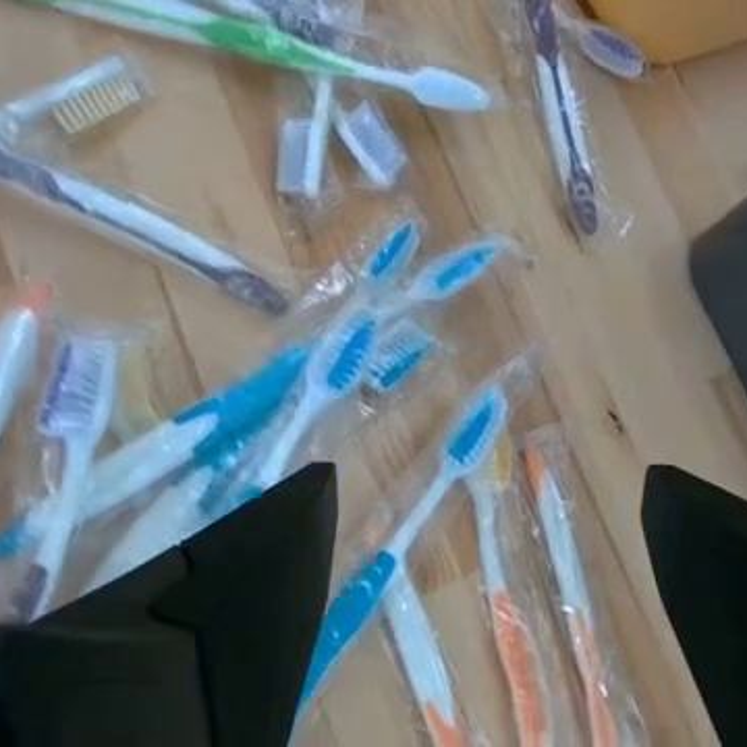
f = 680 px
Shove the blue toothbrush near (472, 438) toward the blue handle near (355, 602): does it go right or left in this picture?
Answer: left
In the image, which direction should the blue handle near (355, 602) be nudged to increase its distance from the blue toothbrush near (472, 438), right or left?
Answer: left
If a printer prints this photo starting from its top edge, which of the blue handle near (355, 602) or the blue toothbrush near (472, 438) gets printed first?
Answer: the blue toothbrush
